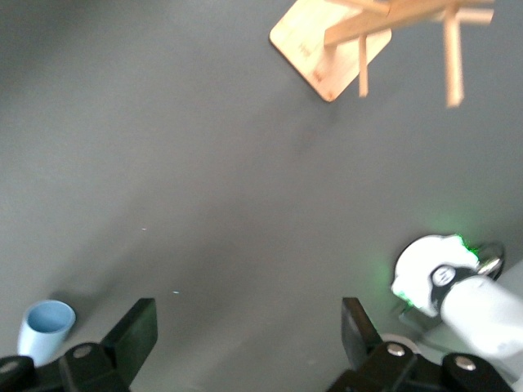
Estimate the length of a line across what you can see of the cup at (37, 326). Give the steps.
Actual span ≈ 8.5 cm
Edge pixels: (23, 317), (62, 342)
Apparent span = sqrt((62 - 23)^2 + (342 - 317)^2) = 46 px
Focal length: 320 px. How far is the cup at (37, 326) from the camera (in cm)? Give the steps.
Distance = focal length * actual span / apparent span = 320 * 8.5 / 46 = 59.1 cm
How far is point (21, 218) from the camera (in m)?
0.565
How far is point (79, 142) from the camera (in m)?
0.538
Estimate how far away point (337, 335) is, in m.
0.771
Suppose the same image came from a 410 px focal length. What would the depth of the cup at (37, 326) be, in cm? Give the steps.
Distance = focal length * actual span / apparent span = 410 * 8.5 / 46 = 75.8 cm
